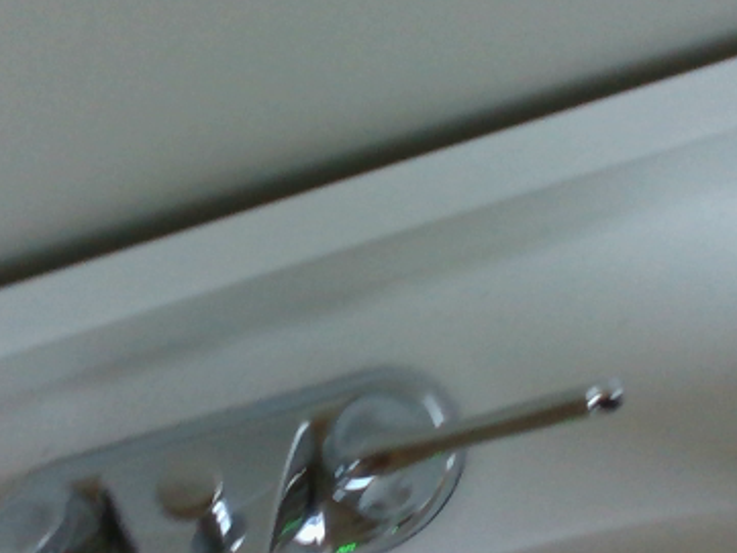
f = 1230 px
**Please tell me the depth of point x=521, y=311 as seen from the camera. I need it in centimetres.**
Approx. 37.0 centimetres.

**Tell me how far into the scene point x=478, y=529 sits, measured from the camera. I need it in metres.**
Approx. 0.365 metres.

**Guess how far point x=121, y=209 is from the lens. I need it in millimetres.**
Approx. 386 millimetres.

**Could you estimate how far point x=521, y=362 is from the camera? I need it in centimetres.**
Approx. 36.8 centimetres.

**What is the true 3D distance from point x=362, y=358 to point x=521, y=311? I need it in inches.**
Approx. 2.0 inches.

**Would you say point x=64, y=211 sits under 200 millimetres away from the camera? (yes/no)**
No.

